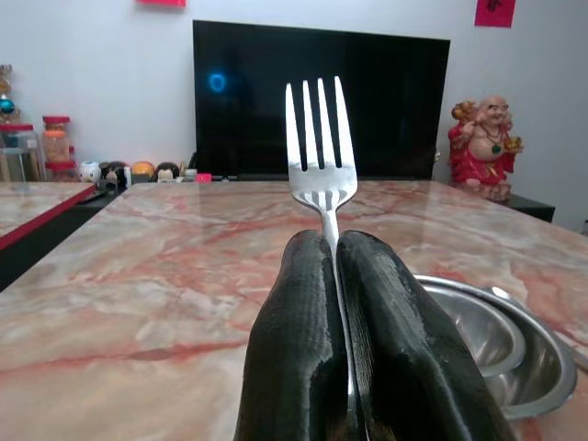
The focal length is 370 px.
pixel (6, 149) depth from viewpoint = 52.6 inches.
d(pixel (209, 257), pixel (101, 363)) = 8.9 inches.
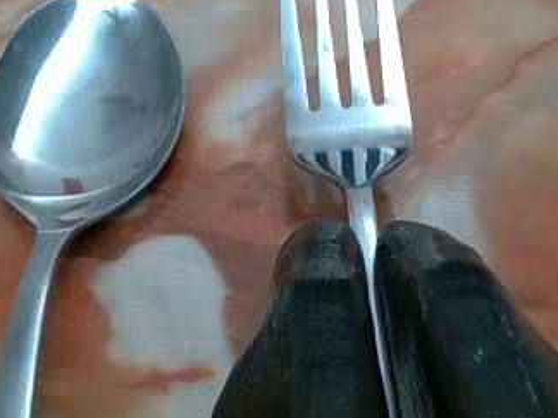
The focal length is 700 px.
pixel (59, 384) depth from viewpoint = 4.3 inches.
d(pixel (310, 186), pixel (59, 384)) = 2.3 inches.
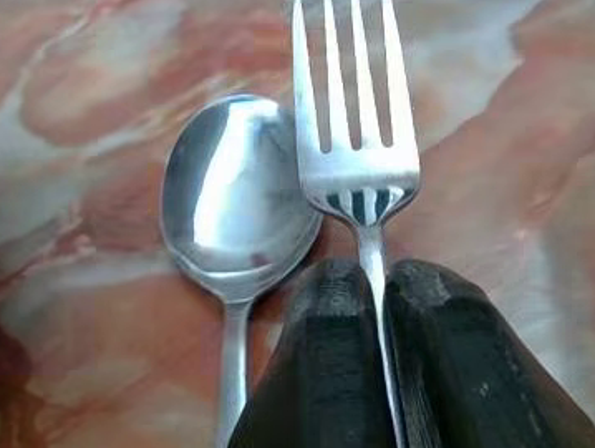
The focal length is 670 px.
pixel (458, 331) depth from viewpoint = 2.9 inches.
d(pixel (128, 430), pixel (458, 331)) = 3.3 inches.
